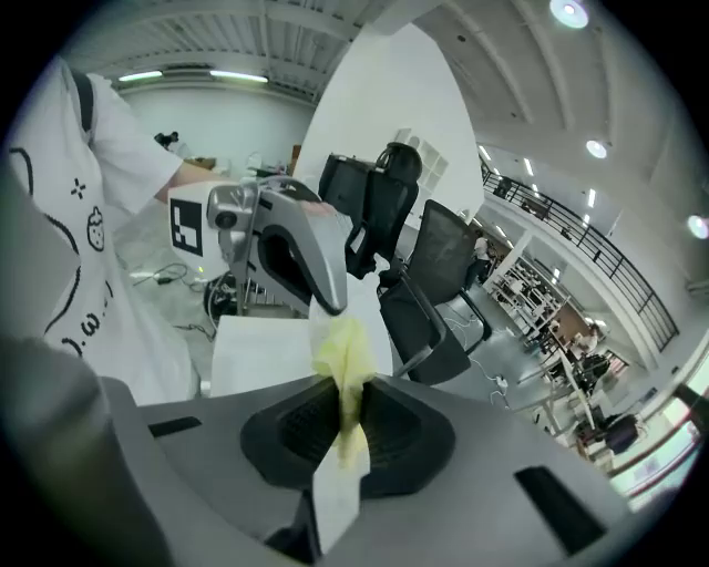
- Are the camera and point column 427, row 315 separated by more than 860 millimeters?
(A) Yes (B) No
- (B)
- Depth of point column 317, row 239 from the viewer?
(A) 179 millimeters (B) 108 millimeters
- (B)
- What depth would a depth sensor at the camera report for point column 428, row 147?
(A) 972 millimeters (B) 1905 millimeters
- (B)
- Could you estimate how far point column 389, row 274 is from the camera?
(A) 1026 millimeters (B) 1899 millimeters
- (A)
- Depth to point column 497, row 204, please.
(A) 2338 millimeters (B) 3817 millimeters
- (B)
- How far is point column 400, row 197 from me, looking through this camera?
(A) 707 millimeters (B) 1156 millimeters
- (A)
